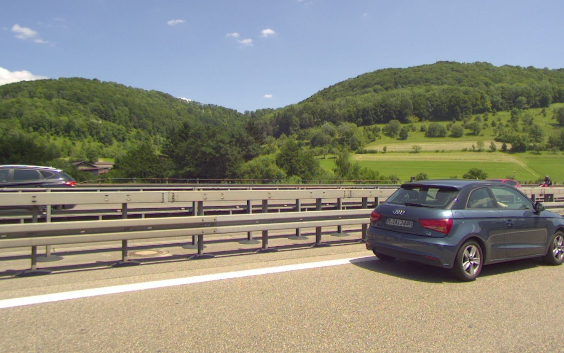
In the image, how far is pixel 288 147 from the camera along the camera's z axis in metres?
74.1

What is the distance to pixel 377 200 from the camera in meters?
6.26

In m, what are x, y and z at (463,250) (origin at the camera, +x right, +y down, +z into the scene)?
(2.55, 1.00, 6.05)

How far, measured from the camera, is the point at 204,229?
6.99 metres

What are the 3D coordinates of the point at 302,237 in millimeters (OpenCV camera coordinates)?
(462, 1331, 9510)

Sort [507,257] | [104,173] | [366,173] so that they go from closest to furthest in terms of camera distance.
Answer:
[507,257] → [104,173] → [366,173]

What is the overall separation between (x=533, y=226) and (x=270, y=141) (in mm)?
73210

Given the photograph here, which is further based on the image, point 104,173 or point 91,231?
point 104,173

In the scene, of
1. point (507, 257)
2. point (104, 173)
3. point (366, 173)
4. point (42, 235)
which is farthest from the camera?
point (366, 173)

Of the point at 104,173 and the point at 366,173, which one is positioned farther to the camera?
the point at 366,173

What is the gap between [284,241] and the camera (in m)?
9.03

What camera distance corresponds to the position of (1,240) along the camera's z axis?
5.34m

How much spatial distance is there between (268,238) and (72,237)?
14.6 ft

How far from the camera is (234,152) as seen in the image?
78458 mm

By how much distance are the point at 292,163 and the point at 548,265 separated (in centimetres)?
6620

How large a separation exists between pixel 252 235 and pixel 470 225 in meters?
5.02

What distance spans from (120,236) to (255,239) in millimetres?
3578

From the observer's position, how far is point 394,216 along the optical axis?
6.05 meters

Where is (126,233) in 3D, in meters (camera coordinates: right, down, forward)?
(-2.39, 0.85, 6.26)

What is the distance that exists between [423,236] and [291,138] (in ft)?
224

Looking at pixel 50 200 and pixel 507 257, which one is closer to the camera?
pixel 50 200

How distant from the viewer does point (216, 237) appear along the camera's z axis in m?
9.52

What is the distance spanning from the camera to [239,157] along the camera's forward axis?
259 ft
